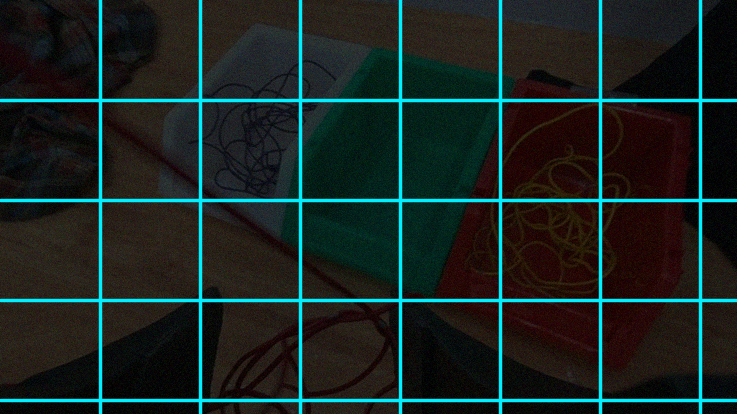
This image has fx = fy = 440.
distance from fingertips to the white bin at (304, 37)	320 mm
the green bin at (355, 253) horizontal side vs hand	right
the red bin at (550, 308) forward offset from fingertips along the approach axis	65 mm
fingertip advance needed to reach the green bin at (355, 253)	117 mm
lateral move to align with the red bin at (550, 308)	right by 147 mm
